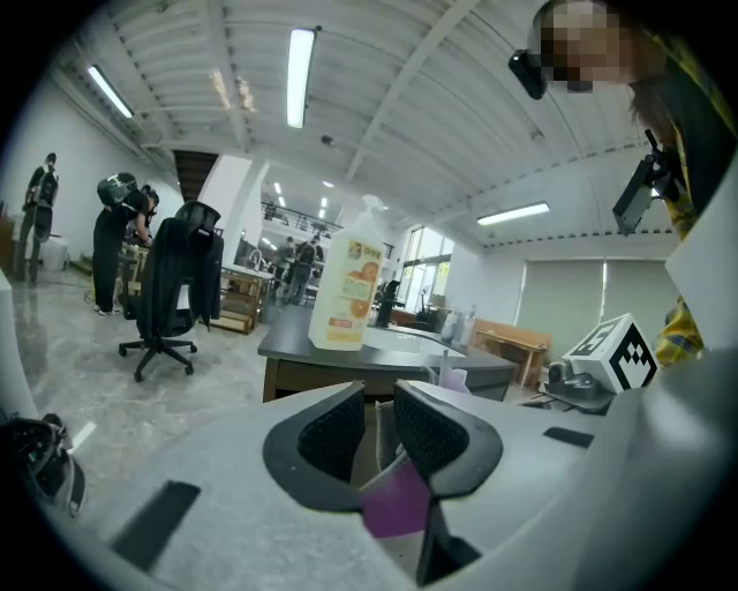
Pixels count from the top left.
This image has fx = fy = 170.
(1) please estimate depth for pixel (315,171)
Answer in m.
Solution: In this image, the depth of pixel (315,171) is roughly 2.56 m.
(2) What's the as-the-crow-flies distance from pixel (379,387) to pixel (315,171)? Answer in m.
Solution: In the real scene, pixel (379,387) and pixel (315,171) are separated by 3.39 m, point to point.
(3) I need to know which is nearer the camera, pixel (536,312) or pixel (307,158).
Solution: In the comparison between pixel (536,312) and pixel (307,158), the closer to the camera is pixel (307,158).
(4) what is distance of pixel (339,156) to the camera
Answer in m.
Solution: Relative to the camera, pixel (339,156) sits at a depth of 2.38 m.
